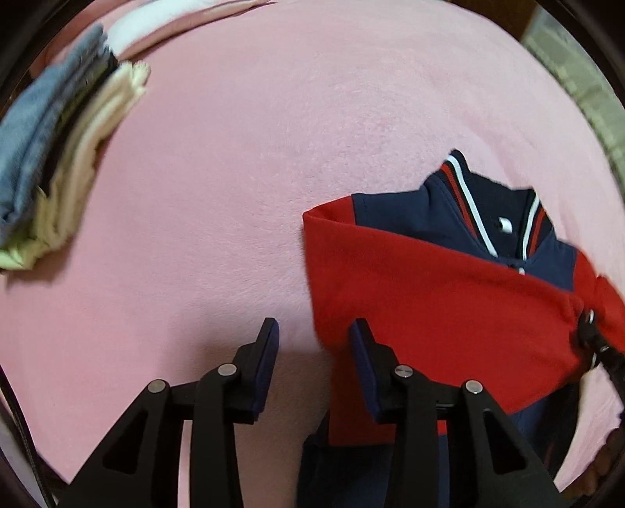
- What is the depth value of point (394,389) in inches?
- 2.8 inches
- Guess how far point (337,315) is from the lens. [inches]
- 6.0 inches
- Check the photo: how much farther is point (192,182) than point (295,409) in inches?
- 1.7 inches
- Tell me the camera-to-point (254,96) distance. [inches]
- 8.3 inches
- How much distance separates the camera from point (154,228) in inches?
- 6.9 inches
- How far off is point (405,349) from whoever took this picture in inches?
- 5.7 inches
